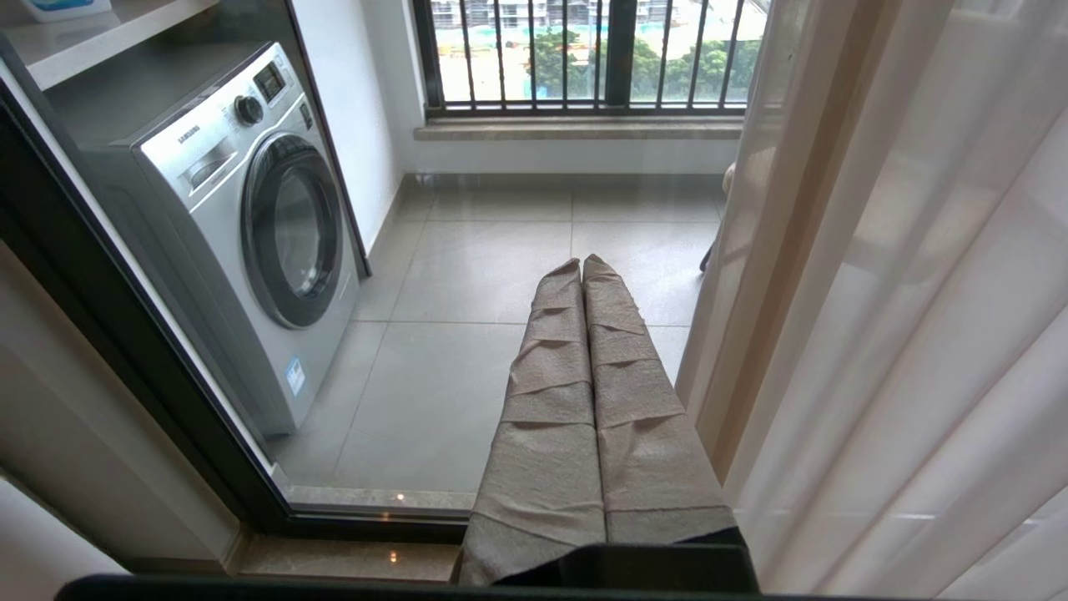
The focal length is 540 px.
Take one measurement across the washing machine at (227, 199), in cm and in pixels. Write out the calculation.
Actual size ≈ 83.7 cm
Endpoints: (153, 47), (319, 386)
Apparent size = √((319 - 153)² + (386 - 47)²) = 377 px
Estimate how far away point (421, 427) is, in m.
1.382
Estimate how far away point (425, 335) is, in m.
1.588
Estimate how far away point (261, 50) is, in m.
1.174
